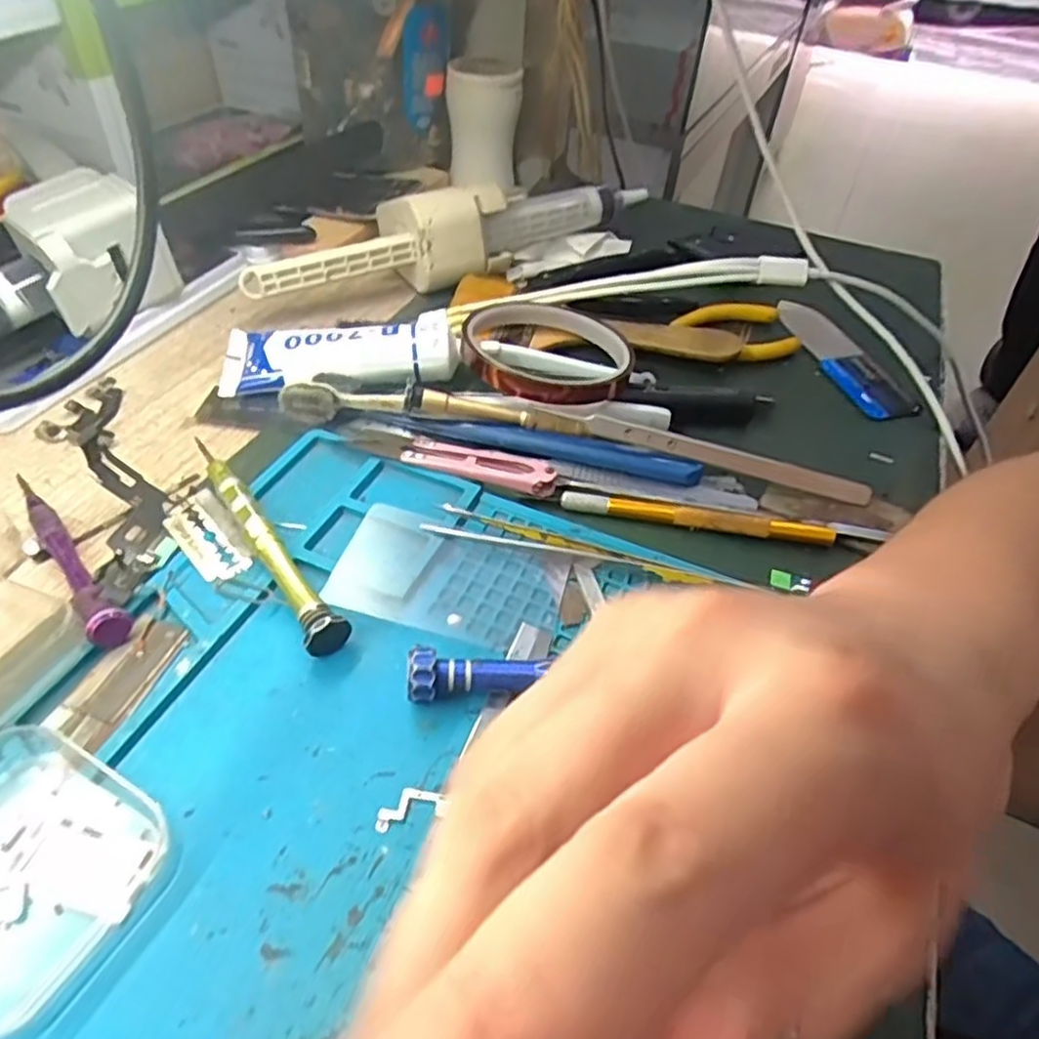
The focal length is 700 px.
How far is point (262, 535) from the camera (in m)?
0.272
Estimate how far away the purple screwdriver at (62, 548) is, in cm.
26.7
